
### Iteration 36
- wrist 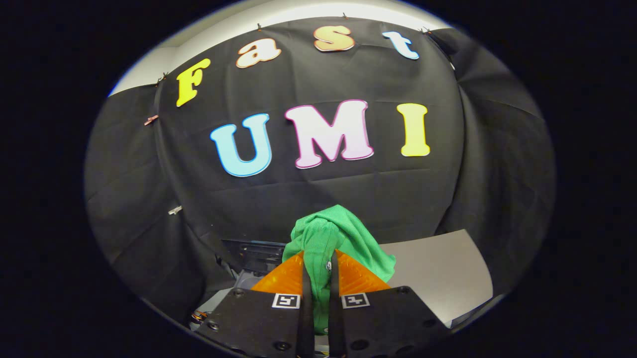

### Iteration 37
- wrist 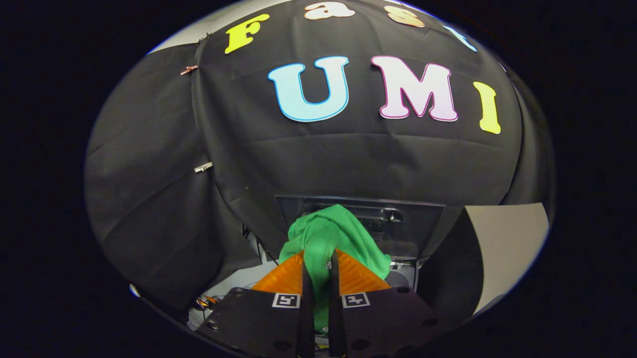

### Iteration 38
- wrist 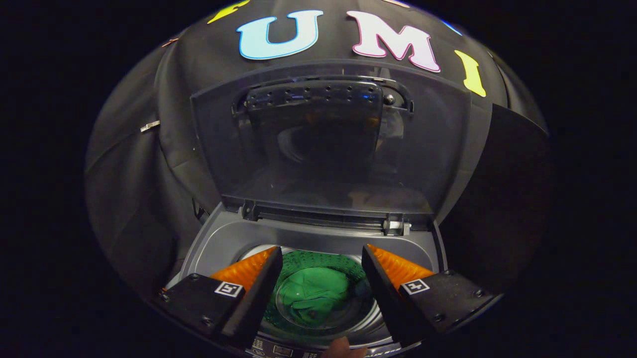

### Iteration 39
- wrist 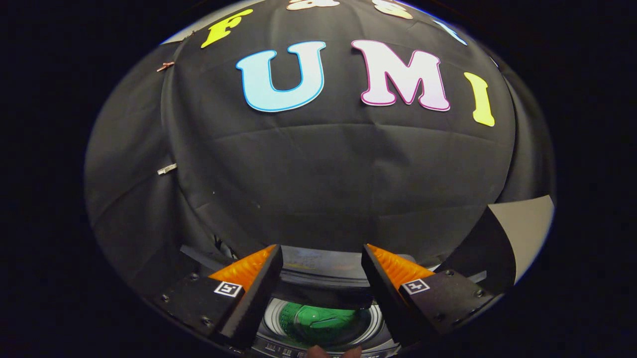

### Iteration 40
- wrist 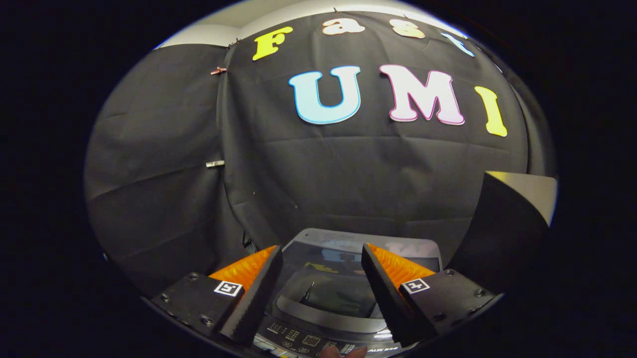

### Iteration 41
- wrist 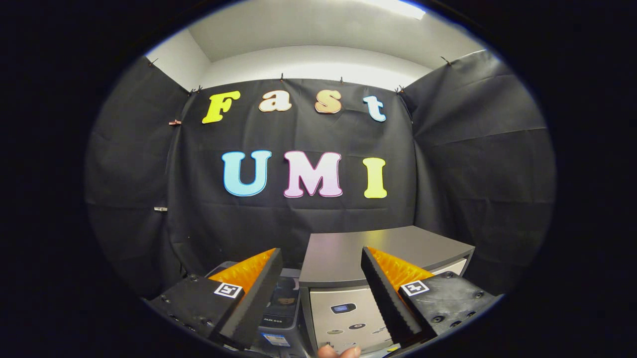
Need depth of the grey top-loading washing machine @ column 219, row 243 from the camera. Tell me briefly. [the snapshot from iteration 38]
19.8 centimetres from the camera.

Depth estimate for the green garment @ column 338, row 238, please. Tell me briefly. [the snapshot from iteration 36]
Close to 14.0 centimetres.

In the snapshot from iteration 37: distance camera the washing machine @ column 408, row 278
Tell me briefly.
29.6 centimetres, roughly.

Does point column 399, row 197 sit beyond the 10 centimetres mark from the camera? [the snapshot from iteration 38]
yep

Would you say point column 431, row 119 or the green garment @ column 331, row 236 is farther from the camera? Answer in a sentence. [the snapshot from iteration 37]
My answer is point column 431, row 119.

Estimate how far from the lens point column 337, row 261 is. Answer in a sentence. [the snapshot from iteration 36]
Its depth is about 11.3 centimetres.

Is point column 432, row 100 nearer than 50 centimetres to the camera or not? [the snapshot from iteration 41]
nope

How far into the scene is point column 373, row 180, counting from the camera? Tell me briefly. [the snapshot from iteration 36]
Close to 76.2 centimetres.

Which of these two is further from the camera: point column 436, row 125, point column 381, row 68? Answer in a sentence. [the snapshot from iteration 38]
The farther one is point column 436, row 125.

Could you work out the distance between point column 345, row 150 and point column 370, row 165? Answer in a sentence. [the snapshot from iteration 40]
It's about 10.1 centimetres.

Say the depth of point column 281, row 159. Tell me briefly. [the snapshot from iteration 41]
89.0 centimetres from the camera.

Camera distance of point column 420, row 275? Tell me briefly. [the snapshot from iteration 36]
40.2 centimetres, roughly.

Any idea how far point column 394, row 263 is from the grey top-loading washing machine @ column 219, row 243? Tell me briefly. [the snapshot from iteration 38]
23.5 centimetres

